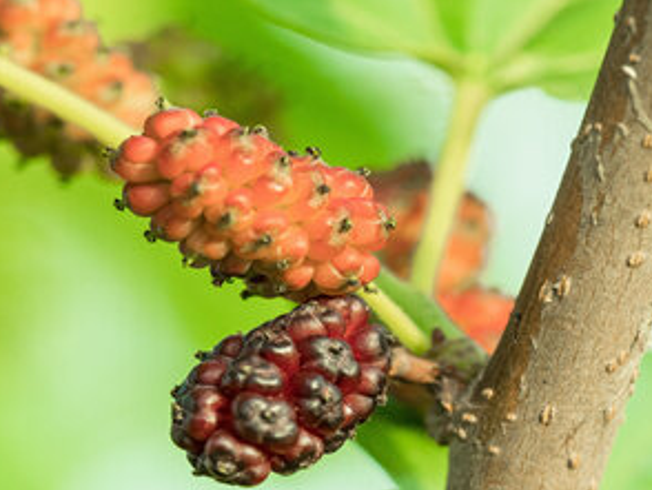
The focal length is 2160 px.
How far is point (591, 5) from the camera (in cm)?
23.3
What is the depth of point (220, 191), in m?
0.181
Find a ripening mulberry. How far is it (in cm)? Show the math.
Location: (251, 207)
Edges: (118, 149), (380, 267)
Span in the image = √((380 - 118)² + (267 - 149)²) = 287 px
Actual span ≈ 2.4 cm
Depth = focal length · actual span / span in the image = 2160 · 2.4 / 287 = 18.1 cm
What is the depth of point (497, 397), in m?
0.183
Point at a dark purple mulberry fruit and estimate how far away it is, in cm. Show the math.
Location: (282, 391)
Edges: (187, 451), (386, 331)
Span in the image = √((386 - 187)² + (451 - 331)²) = 232 px
Actual span ≈ 2.0 cm
Depth = focal length · actual span / span in the image = 2160 · 2.0 / 232 = 18.6 cm
